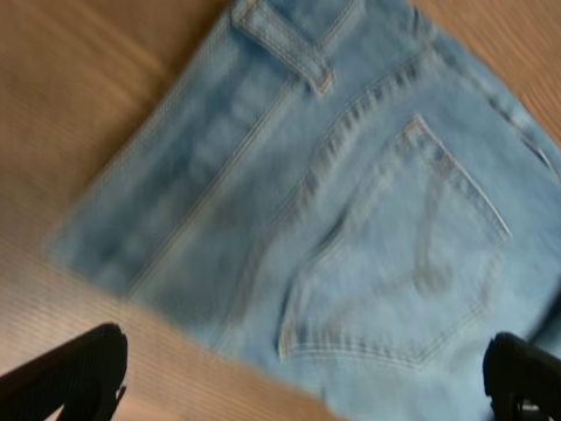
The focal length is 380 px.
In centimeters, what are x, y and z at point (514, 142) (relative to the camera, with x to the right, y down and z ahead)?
(15.2, -4.4, 23.4)

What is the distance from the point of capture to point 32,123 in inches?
7.21

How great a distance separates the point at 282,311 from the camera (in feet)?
0.74

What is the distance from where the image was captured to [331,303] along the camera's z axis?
0.778 feet

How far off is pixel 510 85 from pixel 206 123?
0.643ft

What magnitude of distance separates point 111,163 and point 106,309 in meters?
0.08

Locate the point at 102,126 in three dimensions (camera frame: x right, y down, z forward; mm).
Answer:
(-85, -40, 190)

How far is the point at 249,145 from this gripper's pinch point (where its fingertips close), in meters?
0.13

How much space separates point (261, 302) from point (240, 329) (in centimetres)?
2.0

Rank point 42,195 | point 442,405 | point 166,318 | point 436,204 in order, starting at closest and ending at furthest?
1. point 42,195
2. point 166,318
3. point 436,204
4. point 442,405

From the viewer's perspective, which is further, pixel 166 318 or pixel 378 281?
pixel 378 281

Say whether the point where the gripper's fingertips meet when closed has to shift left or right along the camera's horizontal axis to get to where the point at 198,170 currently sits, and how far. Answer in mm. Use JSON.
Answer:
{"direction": "left", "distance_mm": 49}

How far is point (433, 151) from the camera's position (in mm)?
228

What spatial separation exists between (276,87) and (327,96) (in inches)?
1.16

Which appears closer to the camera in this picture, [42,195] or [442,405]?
[42,195]

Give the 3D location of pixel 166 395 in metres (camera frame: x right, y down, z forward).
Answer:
(-0.066, 0.109, 0.226)

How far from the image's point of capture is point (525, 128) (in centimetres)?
23.4

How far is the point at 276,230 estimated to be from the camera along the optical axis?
0.700 feet

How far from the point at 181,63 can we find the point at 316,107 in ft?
0.24

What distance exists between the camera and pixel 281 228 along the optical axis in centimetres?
21.4

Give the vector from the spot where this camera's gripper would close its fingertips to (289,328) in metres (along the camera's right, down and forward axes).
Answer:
(-0.001, 0.037, 0.137)

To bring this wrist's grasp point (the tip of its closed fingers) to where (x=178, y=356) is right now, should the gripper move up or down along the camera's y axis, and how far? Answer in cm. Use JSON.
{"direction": "down", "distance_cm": 5.0}

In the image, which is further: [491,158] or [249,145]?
[491,158]

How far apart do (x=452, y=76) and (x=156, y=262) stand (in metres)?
0.20

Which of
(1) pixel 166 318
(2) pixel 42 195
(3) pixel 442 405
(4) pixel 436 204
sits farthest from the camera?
(3) pixel 442 405

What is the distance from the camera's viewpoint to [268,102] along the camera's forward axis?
204 mm

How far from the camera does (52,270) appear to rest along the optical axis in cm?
19.8
